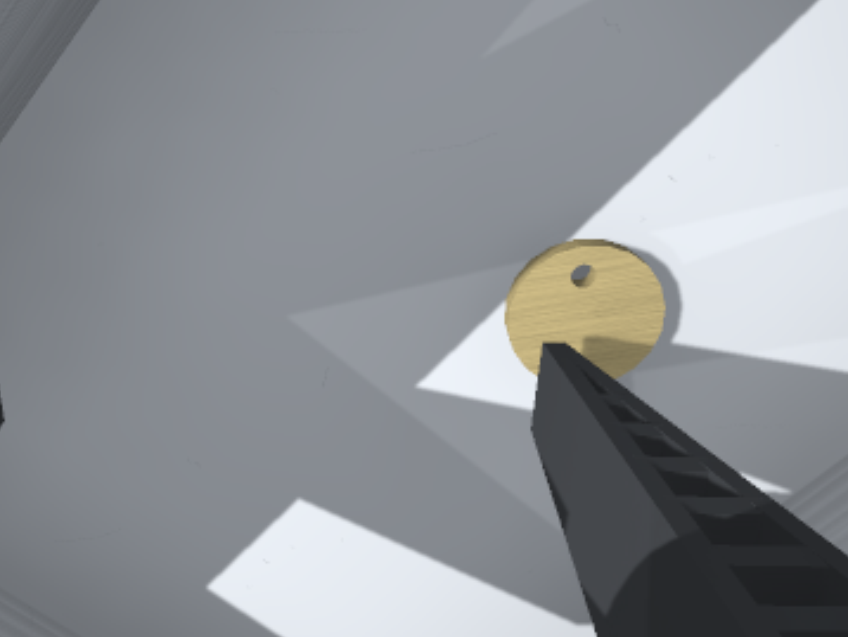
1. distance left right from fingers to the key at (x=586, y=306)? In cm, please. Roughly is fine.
5 centimeters right
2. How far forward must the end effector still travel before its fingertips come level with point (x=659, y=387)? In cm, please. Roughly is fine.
1 centimeter
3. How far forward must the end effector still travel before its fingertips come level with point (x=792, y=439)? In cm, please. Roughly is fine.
1 centimeter
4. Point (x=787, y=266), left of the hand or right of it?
Right
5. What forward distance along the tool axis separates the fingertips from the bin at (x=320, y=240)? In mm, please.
12 millimeters
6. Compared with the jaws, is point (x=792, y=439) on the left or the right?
Right
